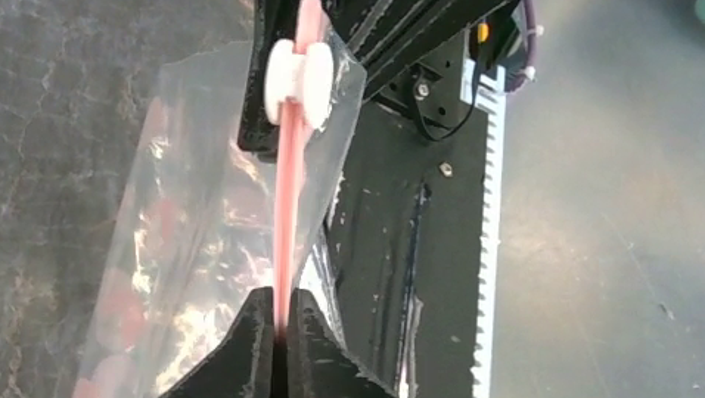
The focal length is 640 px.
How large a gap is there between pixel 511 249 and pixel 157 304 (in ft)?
0.807

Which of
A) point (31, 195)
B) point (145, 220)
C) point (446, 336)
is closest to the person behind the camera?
point (31, 195)

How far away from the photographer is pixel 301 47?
125 millimetres

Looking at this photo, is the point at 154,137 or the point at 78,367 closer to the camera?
the point at 78,367

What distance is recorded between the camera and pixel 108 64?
0.326m

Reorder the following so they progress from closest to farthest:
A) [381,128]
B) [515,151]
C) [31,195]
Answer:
1. [31,195]
2. [381,128]
3. [515,151]

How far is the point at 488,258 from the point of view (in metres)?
0.427

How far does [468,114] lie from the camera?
0.457 metres

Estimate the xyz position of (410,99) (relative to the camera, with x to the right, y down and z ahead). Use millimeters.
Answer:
(36, -64, 421)

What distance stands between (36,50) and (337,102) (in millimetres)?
230

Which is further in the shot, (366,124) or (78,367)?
(366,124)

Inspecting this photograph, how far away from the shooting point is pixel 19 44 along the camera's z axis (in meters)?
0.303

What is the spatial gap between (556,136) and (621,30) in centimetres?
17.0

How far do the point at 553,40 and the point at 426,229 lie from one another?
0.776 feet

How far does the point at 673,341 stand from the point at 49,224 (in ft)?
1.491

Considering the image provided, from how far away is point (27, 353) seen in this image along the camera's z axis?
0.262m

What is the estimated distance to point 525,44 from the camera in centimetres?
51.9

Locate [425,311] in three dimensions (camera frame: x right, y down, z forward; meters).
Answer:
(0.043, 0.068, 0.385)

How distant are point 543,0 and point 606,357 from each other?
0.294m

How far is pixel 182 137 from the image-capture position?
1.100ft

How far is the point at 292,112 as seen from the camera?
118 mm

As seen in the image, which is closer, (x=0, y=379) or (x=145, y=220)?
(x=0, y=379)

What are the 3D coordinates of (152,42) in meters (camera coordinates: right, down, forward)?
(-0.110, -0.086, 0.344)
